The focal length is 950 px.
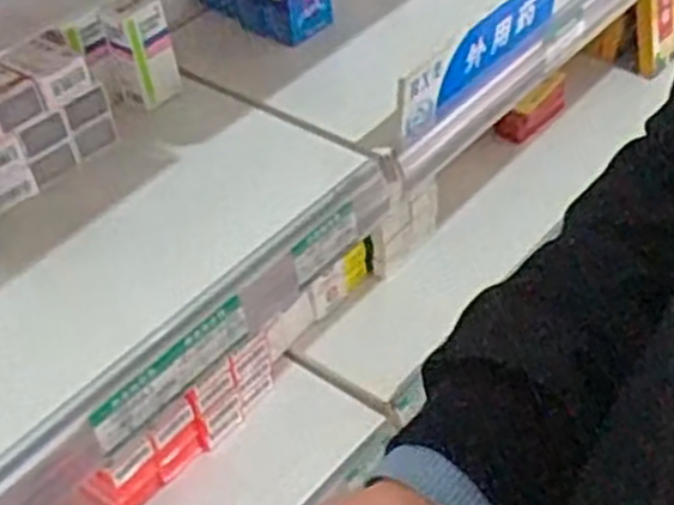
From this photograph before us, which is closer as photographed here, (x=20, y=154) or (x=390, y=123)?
(x=20, y=154)

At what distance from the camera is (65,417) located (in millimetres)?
507

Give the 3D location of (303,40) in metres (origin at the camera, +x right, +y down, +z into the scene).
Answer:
(-0.027, -0.174, 0.795)

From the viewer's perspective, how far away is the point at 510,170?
1.125 m

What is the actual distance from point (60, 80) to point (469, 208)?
538mm

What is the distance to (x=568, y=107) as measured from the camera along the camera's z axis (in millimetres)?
1198

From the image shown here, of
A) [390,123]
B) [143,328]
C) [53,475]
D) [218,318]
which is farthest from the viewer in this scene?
[390,123]

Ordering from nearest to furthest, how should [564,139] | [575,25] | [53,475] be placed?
[53,475], [575,25], [564,139]

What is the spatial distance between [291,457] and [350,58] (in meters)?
0.345

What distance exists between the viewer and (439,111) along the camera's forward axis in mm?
687

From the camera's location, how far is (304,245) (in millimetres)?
610

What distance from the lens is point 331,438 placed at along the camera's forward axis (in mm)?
848

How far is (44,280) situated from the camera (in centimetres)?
60.0

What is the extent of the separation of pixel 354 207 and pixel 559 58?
10.85 inches

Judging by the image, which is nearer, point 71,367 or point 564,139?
point 71,367

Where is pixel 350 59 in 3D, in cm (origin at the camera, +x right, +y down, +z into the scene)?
(1.1, -15.5, 77.6)

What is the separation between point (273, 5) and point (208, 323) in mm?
312

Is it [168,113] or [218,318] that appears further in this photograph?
[168,113]

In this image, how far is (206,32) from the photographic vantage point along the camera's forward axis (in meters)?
0.795

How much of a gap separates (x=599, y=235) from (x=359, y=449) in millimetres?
489

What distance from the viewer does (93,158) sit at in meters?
0.681

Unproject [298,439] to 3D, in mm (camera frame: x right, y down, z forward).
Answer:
(-34, 167, 844)

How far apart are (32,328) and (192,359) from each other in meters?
0.106
